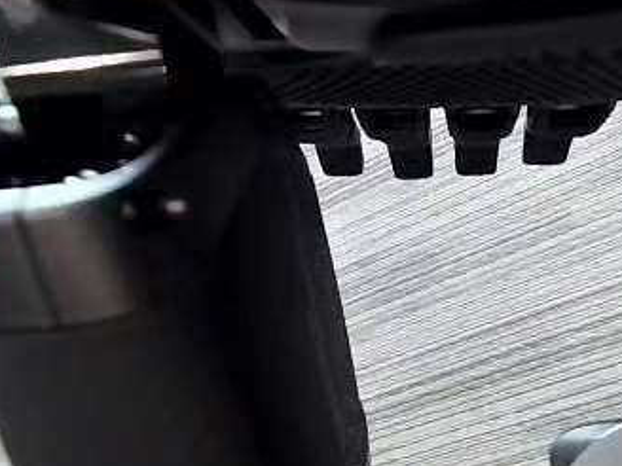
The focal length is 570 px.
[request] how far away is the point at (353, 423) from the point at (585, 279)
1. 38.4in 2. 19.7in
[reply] 2
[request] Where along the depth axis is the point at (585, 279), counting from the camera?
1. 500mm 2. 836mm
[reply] 1
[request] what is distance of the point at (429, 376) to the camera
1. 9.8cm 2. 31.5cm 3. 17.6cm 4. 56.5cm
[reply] 4
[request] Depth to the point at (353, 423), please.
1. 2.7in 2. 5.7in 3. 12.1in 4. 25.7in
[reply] 1
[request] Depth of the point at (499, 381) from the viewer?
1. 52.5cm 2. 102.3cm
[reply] 1
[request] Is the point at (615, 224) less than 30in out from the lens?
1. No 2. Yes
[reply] 2
